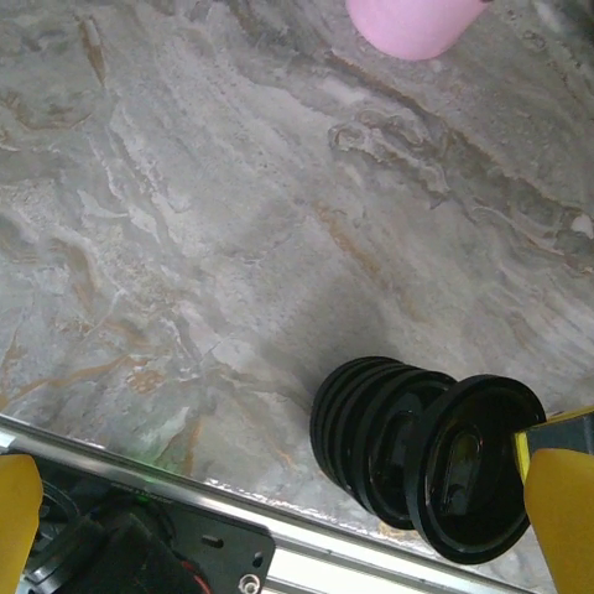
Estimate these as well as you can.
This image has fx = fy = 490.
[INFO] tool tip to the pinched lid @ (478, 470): 19.5 cm
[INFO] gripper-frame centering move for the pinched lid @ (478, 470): right by 10.3 cm; down by 11.6 cm
